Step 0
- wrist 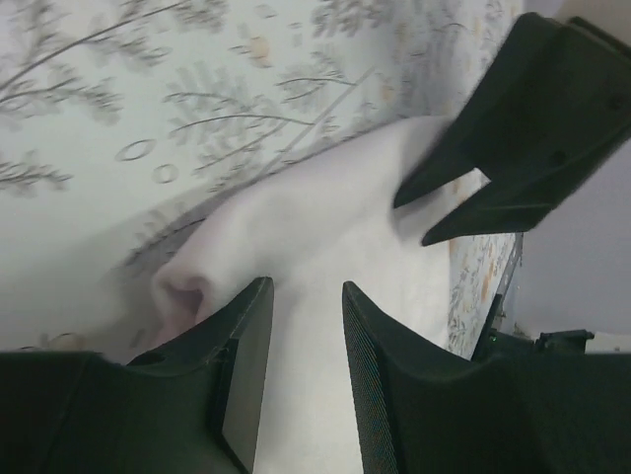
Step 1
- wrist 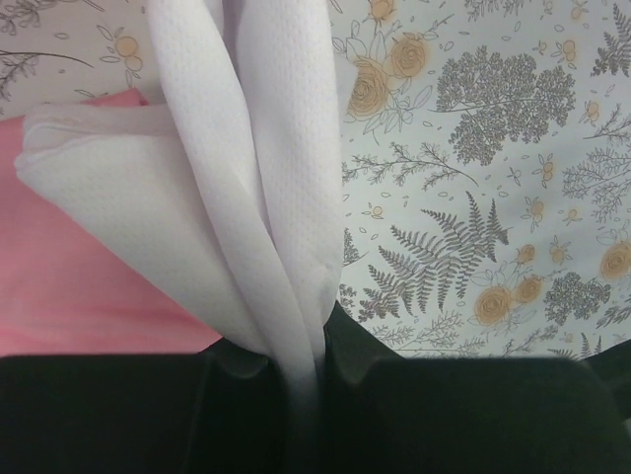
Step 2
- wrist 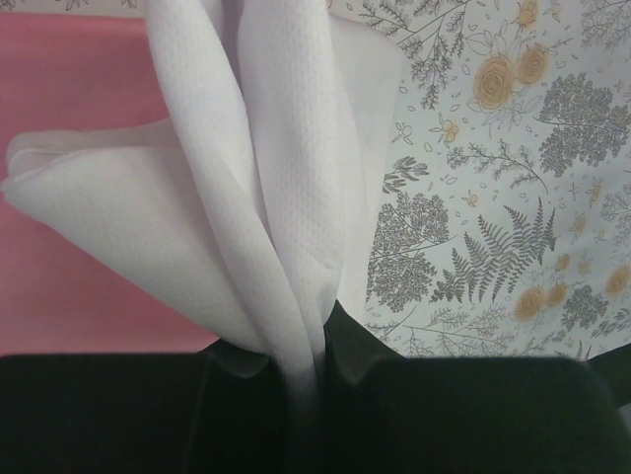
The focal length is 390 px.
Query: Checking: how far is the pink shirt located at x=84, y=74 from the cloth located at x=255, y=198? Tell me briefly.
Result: Approximately 16.1 cm.
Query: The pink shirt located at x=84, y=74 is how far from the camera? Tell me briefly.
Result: The depth is 19.6 cm.
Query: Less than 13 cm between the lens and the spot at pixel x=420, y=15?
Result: no
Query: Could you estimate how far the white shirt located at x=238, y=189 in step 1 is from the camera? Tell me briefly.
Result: Estimated at 8.7 cm.
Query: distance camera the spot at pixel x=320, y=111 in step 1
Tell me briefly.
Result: The camera is 9.1 cm from the spot at pixel x=320, y=111 in step 1.
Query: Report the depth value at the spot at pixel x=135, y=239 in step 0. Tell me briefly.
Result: 11.8 cm.
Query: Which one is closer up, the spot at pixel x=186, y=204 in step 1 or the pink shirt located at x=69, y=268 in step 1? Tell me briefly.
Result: I'd say the spot at pixel x=186, y=204 in step 1.
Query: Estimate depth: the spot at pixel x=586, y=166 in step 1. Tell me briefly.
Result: That's 34.6 cm.
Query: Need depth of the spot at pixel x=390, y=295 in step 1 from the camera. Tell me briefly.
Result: Depth: 33.7 cm.
